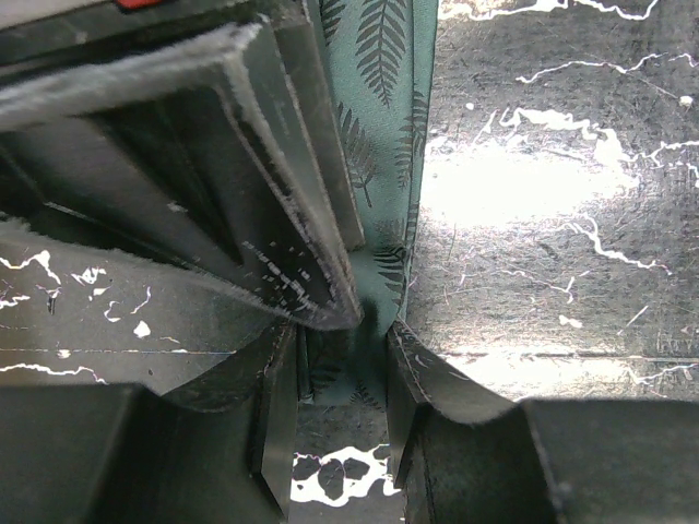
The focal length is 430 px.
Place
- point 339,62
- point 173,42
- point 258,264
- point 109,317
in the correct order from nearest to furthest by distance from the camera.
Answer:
point 173,42 < point 258,264 < point 339,62 < point 109,317

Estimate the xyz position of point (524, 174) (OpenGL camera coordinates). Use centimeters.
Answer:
(6.3, 3.3, -15.3)

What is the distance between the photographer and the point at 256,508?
0.198ft

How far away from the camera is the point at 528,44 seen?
5.85 inches

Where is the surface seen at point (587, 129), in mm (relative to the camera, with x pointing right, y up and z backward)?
(84, 49, -150)

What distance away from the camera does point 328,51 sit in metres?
0.148

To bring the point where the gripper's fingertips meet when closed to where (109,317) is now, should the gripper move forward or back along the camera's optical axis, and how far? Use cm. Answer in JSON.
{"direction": "forward", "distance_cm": 2.1}

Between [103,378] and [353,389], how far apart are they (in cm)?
10.3

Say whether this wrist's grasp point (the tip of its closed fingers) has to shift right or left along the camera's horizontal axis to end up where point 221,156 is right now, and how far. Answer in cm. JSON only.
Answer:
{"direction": "left", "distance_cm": 1.9}

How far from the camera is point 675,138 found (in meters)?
0.149

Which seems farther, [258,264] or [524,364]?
[524,364]

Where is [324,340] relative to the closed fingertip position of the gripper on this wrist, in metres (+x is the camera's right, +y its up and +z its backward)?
(-0.008, -0.008, -0.008)

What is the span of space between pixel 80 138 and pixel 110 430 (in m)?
0.052

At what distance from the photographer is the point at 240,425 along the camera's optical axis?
4.3 cm

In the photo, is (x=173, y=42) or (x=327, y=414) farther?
(x=327, y=414)

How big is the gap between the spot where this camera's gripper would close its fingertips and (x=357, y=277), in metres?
0.017

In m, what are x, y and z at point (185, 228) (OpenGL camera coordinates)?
(-0.032, 0.007, -0.083)

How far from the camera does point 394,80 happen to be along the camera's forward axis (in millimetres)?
148

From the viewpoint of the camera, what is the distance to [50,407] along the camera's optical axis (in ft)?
0.109

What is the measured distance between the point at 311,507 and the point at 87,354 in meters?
0.111

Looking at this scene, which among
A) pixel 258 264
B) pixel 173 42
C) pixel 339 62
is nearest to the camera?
pixel 173 42

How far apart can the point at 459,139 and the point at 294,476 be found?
125mm

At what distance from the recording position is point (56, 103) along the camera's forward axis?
0.059 meters

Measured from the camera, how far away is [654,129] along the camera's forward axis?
149 millimetres

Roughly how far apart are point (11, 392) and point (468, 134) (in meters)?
0.150

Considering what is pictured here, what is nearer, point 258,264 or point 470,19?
point 258,264
